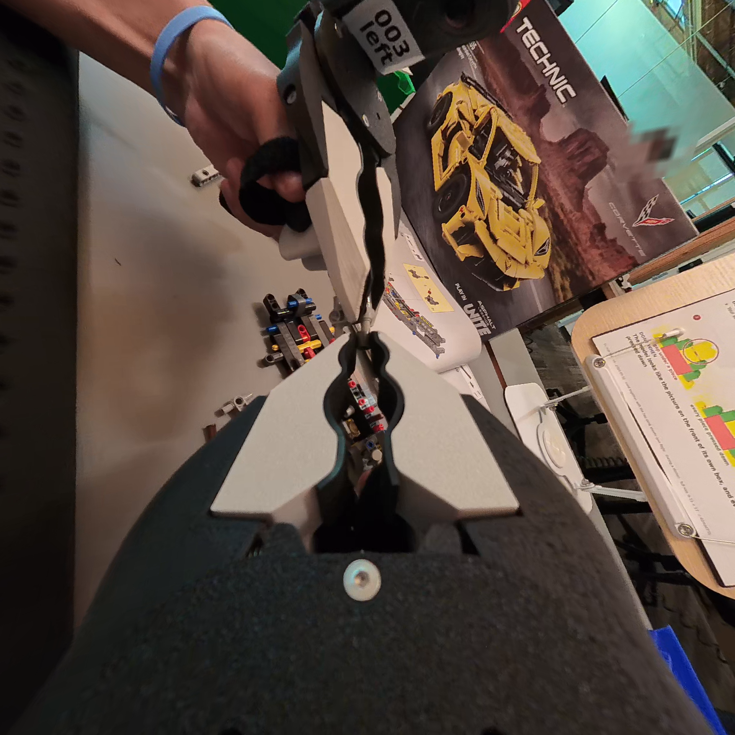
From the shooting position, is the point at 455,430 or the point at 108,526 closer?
the point at 455,430

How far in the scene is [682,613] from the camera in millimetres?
2397

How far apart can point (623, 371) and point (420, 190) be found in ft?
1.26

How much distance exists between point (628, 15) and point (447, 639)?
5409 millimetres

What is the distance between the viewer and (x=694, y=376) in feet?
1.15

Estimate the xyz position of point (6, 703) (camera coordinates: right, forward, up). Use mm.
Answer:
(-126, 108, -118)

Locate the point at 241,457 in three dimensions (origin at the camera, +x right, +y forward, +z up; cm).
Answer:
(-3.1, 7.5, -2.2)

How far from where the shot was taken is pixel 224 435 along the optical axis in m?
0.08

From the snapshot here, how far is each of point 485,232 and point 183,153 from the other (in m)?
0.37

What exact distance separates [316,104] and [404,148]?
1.424ft

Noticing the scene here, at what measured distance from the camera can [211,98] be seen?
17.9cm

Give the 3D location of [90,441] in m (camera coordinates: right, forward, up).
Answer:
(-0.146, 0.162, -0.039)

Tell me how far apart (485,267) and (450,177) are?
0.476 feet

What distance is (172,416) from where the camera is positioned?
7.50 inches

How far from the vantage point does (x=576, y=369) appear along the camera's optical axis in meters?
3.25

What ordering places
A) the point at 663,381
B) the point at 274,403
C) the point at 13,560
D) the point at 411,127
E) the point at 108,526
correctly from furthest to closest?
the point at 411,127 > the point at 663,381 > the point at 108,526 > the point at 13,560 > the point at 274,403

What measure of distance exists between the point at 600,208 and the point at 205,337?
441 millimetres

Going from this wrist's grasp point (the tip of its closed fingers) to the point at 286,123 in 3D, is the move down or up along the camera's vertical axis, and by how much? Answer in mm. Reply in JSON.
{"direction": "up", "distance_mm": 111}

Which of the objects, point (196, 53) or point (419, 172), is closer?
point (196, 53)

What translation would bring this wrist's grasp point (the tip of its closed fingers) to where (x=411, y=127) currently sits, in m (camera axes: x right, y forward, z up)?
(0.069, 0.327, 0.358)

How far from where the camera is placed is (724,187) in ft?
11.93

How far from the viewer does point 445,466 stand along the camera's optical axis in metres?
0.07

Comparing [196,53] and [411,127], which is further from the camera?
[411,127]

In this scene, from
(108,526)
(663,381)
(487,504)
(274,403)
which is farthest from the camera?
(663,381)

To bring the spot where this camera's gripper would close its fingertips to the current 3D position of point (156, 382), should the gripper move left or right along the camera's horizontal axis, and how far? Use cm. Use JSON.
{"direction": "left", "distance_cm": 13.1}

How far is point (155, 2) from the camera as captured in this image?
0.17 m

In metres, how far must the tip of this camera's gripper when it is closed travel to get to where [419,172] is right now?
0.45
